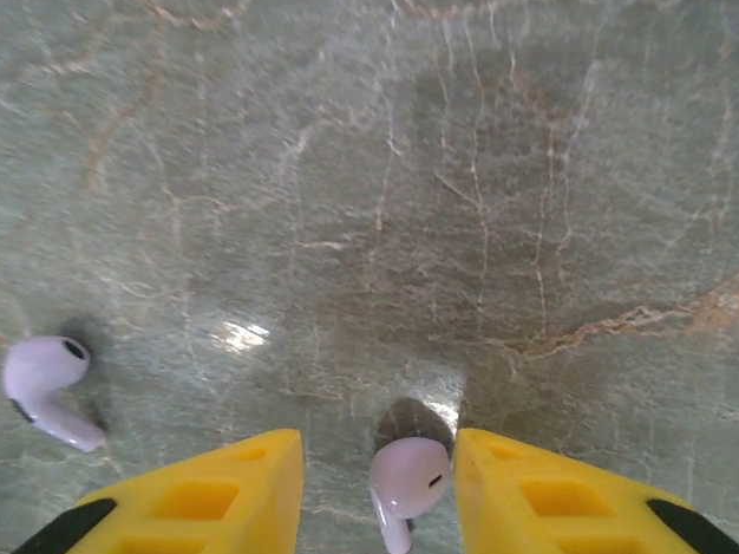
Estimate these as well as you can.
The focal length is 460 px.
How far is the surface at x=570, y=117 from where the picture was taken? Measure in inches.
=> 2.9 in
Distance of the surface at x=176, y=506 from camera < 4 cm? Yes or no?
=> No
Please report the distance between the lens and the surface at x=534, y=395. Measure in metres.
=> 0.089 m
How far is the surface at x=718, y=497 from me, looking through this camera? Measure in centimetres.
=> 8.7 cm
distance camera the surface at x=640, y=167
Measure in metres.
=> 0.073 m
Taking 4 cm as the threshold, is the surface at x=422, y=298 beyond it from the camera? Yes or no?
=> Yes
